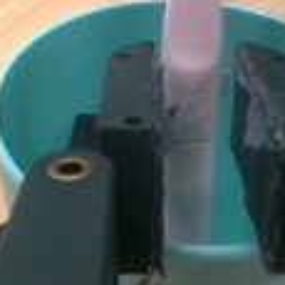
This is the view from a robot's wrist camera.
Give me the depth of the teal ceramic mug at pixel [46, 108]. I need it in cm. around 14.4 centimetres
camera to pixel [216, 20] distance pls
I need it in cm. around 9.3 centimetres
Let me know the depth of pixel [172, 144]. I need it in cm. around 10.1 centimetres
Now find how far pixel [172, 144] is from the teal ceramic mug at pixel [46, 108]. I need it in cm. around 5.4 centimetres
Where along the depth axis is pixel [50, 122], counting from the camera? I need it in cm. around 14.7 centimetres
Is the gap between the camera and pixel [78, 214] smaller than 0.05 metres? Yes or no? no
